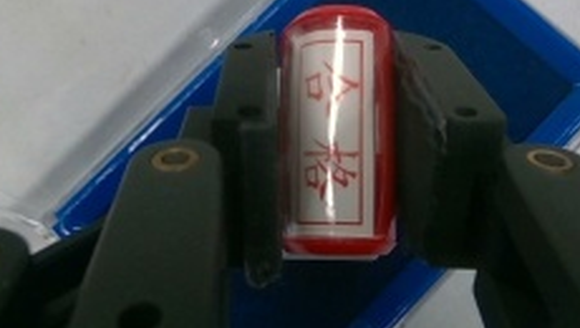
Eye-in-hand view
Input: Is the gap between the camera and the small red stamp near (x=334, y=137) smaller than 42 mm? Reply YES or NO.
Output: NO
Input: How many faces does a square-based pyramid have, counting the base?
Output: Five faces
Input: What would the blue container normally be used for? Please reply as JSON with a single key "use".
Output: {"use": "storing or holding small items"}
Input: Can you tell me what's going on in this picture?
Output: A dark gripper is holding a small red object with a white label printed with red Chinese characters, above a blue container.
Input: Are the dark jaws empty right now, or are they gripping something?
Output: The jaws are gripping something.
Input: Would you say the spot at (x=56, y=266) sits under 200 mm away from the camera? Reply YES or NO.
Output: YES
